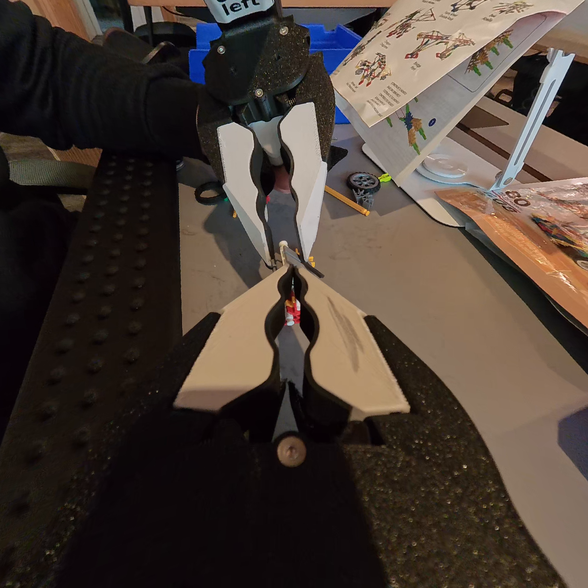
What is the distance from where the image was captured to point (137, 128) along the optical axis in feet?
0.953

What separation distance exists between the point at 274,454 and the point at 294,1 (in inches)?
38.47

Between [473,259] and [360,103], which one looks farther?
[473,259]

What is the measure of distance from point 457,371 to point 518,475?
65 mm

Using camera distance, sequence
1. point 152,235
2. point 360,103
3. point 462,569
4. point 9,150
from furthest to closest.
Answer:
1. point 9,150
2. point 152,235
3. point 360,103
4. point 462,569

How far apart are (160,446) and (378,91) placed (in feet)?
0.924

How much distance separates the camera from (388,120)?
0.919ft

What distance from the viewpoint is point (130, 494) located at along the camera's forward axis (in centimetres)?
4.5

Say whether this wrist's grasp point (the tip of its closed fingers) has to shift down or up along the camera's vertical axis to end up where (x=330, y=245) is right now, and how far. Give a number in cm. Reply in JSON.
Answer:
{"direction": "up", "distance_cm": 3.8}

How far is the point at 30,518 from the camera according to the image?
122mm

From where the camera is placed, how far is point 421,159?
24.2 cm

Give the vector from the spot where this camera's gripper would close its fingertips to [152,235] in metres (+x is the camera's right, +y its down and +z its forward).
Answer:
(-0.138, -0.042, 0.088)

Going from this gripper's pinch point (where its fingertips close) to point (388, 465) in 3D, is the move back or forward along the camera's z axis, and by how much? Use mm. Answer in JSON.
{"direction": "back", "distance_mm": 103}

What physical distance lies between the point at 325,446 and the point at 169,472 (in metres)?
0.031

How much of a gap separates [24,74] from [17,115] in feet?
0.151

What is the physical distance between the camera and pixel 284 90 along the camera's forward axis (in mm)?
163

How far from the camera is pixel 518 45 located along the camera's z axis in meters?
0.185

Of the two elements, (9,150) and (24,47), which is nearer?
(24,47)

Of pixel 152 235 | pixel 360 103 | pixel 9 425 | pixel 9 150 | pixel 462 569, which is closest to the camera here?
pixel 462 569

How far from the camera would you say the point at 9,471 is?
133mm

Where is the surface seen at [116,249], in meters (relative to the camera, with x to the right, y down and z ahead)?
(-0.164, -0.041, 0.228)

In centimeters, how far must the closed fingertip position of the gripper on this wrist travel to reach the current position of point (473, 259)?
22.1

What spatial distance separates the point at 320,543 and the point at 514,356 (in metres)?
0.236

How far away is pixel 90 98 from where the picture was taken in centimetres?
27.8

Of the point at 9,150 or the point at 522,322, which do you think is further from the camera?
the point at 9,150

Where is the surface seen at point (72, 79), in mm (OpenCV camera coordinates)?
(-243, -235, 270)

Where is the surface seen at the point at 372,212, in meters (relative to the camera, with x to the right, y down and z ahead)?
(0.098, -0.101, 0.307)
